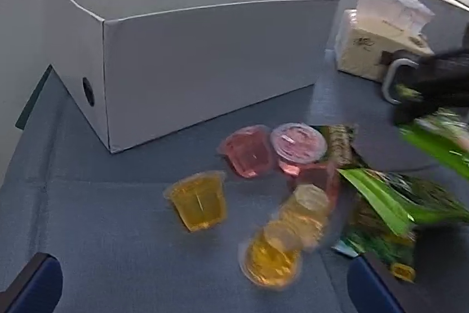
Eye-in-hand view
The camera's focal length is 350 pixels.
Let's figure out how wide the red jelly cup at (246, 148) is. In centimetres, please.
3.9

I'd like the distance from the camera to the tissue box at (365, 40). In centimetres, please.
43.7

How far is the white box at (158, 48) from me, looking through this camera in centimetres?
25.8

